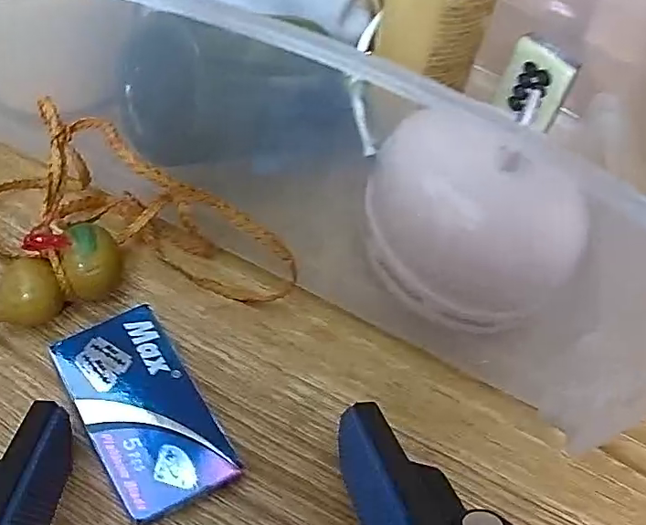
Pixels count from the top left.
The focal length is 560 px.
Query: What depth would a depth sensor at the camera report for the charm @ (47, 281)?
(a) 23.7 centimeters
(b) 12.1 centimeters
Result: b
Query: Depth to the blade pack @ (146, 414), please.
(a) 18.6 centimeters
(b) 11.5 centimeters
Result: b
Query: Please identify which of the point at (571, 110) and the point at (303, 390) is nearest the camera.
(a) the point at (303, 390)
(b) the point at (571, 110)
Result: a
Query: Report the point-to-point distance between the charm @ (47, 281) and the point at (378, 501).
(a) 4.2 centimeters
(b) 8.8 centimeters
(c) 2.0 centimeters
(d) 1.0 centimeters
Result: b
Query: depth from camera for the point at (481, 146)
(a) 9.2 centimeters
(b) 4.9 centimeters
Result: a
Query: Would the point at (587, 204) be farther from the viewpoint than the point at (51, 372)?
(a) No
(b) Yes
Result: a
